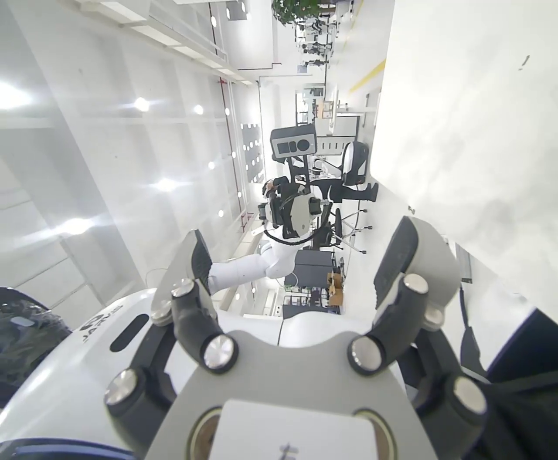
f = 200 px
(1) how far past the surface at x=239, y=323 is the surface at x=387, y=17, depth-wise
Reply in plain English.
Solution: Relative to the surface at x=239, y=323, the surface at x=387, y=17 is further back by 6.8ft.
(2) From the camera's viewpoint, is the surface at x=120, y=228 closer in than the surface at x=279, y=80? (Y/N)
Solution: Y
(3) Estimate depth: the surface at x=366, y=171. Reply in plain English.
Solution: The surface at x=366, y=171 is at a depth of 8.8ft.
(4) What depth would a depth sensor at the camera report for the surface at x=287, y=363? Reply in plain English.
Solution: The surface at x=287, y=363 has a depth from the camera of 0.2ft.
(5) How far are the surface at x=287, y=363 and the surface at x=366, y=171 from each other? Reply in plain English.
Solution: The distance separating the surface at x=287, y=363 and the surface at x=366, y=171 is roughly 9.4ft.
